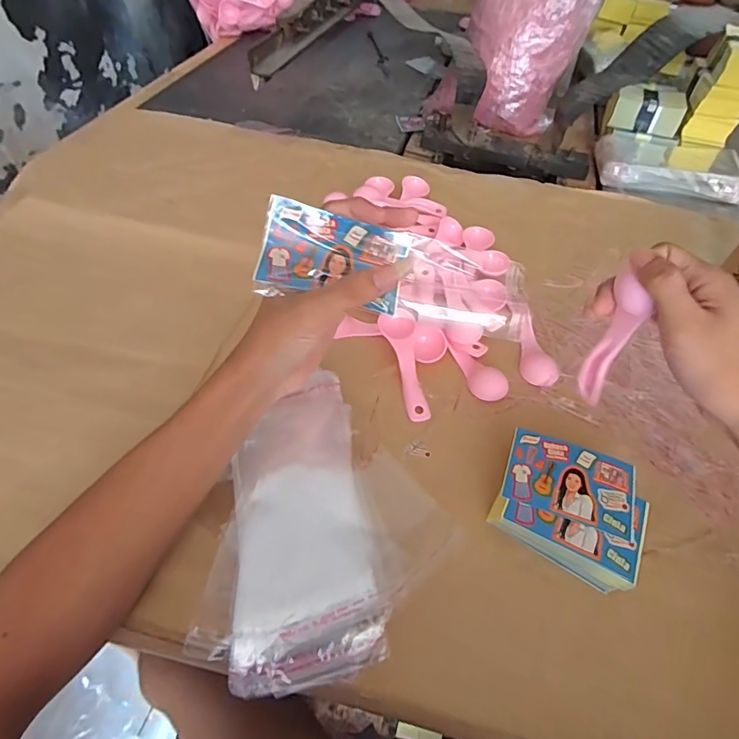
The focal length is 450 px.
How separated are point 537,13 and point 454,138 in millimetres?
181

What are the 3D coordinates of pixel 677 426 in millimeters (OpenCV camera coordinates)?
(266, 49, 365)

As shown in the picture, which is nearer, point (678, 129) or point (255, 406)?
point (255, 406)

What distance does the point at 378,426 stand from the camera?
1.262 ft

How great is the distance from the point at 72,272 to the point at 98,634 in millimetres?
377

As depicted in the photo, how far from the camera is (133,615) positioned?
30.9 centimetres

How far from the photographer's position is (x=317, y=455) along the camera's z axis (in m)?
0.352

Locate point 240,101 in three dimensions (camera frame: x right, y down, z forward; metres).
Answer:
(-0.199, -0.422, 0.707)

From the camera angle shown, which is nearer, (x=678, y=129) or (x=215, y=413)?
(x=215, y=413)

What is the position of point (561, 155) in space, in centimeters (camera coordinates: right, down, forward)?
(27.2, -30.1, 59.7)

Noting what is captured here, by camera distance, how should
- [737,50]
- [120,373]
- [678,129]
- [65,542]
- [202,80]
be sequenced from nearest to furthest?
[65,542] < [120,373] < [737,50] < [678,129] < [202,80]

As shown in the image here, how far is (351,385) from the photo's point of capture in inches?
15.96

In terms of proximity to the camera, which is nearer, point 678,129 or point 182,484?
point 182,484

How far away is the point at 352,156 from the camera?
623mm

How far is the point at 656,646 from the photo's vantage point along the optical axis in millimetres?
281

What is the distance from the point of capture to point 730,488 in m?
0.333

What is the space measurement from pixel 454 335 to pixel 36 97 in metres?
1.128

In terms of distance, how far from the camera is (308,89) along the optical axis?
73.9cm

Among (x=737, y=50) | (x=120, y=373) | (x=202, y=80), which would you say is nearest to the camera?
(x=120, y=373)

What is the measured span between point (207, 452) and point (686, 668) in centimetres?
32.9

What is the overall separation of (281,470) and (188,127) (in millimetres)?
527

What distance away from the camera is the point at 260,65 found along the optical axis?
61.6cm

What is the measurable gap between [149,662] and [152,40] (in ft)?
4.799
